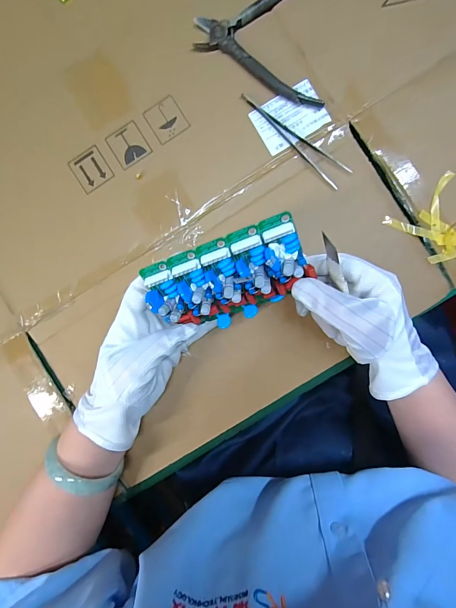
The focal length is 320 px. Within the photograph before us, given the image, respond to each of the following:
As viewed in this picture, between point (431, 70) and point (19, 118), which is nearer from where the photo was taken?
point (431, 70)

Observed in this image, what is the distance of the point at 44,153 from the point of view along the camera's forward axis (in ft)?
1.112

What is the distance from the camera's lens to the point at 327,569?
0.242 meters

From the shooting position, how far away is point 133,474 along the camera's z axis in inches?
13.14

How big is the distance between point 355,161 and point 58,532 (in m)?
0.444

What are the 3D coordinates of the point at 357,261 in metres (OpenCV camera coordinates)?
(0.105, -0.035, 0.260)

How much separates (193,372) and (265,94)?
11.52 inches

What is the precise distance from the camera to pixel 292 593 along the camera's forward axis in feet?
0.735

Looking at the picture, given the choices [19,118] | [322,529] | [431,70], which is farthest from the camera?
[19,118]

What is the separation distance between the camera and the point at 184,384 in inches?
13.04

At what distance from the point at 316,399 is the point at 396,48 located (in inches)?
15.95

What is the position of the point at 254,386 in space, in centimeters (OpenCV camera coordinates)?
(2.7, 8.5, 32.9)

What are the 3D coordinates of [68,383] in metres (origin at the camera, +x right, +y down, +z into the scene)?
(-0.169, 0.084, 0.341)

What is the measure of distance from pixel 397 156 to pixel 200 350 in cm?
27.6

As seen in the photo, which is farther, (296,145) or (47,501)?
(296,145)

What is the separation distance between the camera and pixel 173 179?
13.07 inches

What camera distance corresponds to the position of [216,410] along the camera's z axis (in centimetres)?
33.1

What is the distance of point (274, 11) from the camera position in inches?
12.84

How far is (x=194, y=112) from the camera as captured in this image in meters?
0.329

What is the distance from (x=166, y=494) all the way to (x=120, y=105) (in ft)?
2.291

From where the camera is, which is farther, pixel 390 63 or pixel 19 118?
pixel 19 118

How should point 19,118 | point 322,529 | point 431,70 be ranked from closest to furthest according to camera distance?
point 322,529 → point 431,70 → point 19,118

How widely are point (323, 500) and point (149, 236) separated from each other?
0.303 metres
